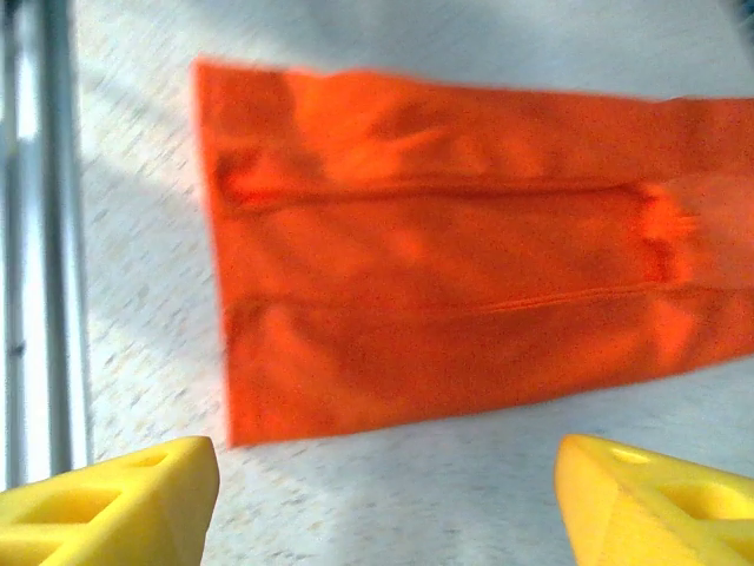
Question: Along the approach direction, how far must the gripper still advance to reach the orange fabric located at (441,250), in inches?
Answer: 9.5 in

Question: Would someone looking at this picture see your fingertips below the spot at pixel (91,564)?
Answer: no

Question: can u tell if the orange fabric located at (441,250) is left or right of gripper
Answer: right

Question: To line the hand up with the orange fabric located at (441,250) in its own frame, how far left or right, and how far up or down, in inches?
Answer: 1.7 in to the right / 2.0 in down

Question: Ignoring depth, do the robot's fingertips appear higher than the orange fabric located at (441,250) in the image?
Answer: no

